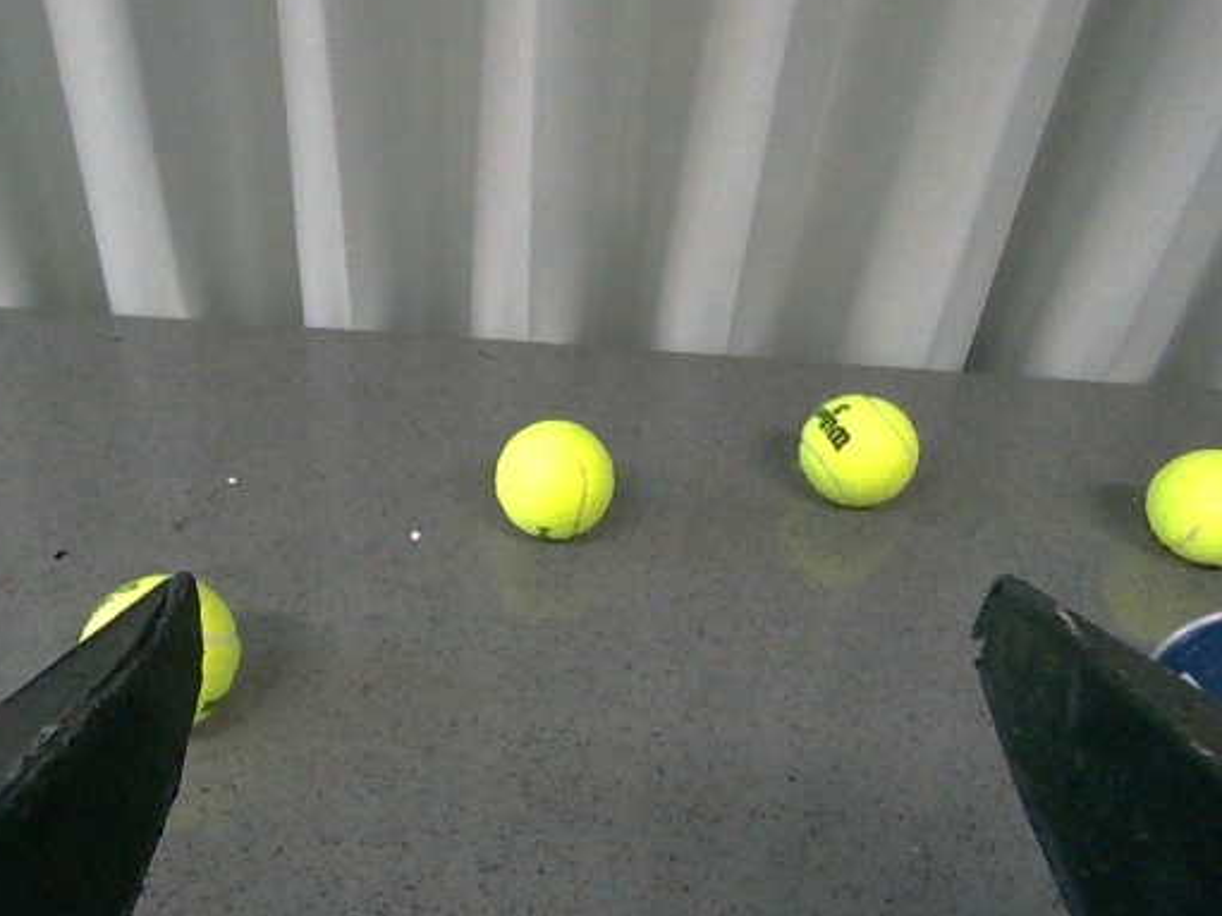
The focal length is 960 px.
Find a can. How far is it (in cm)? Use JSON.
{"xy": [1218, 646], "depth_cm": 33.8}
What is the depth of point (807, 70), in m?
0.646
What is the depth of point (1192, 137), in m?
0.636
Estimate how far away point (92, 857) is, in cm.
7.9
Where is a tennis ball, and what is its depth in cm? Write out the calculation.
Position in the image: (553, 462)
Edge pixels: (554, 419), (554, 539)
Apparent span = 539 − 419 = 120 px
Physical span ≈ 6.7 cm
Depth = focal length × physical span ÷ apparent span = 960 × 6.7 ÷ 120 = 53.6 cm
